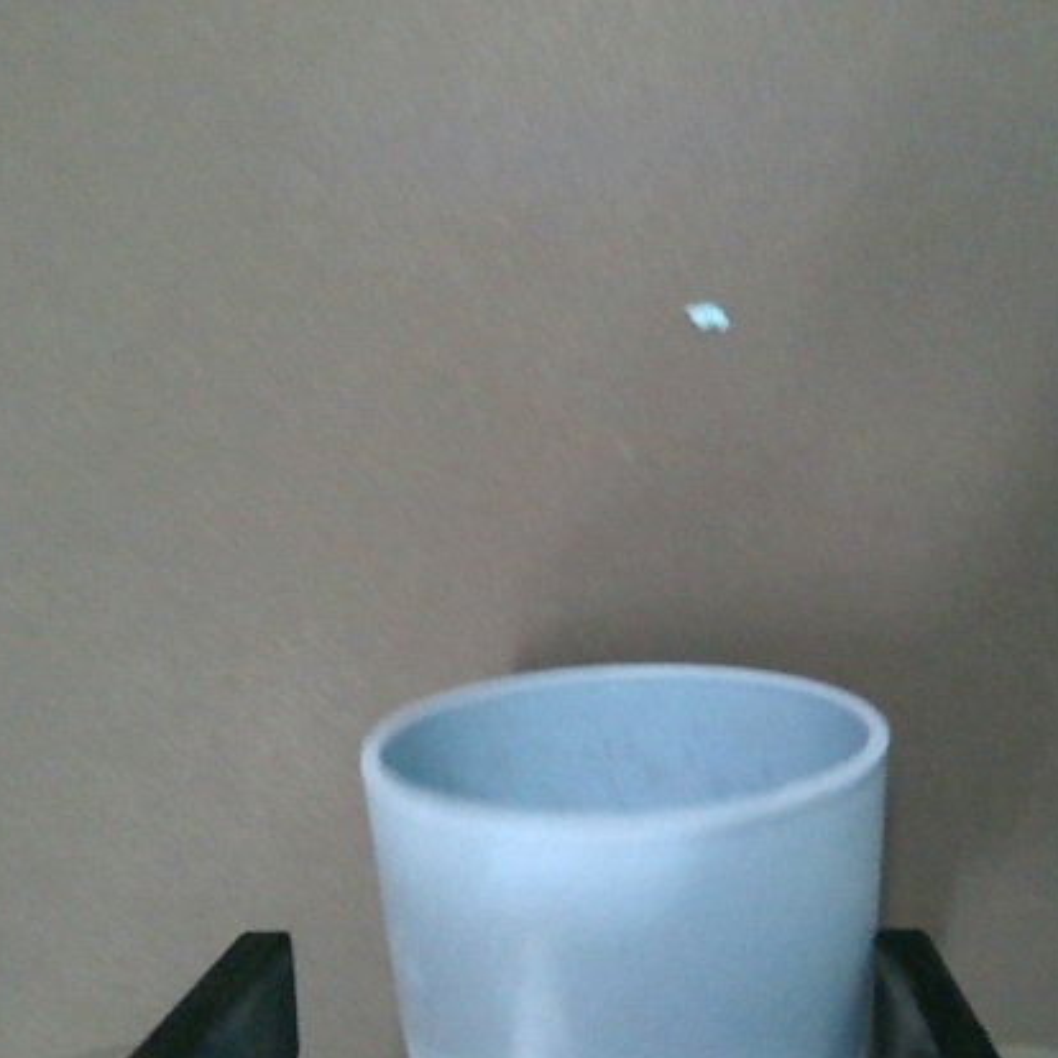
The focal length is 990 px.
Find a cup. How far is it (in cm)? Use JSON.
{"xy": [627, 854], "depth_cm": 11.8}
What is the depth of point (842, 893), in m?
0.14
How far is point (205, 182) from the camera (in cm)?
19.1
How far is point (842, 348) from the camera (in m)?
0.19
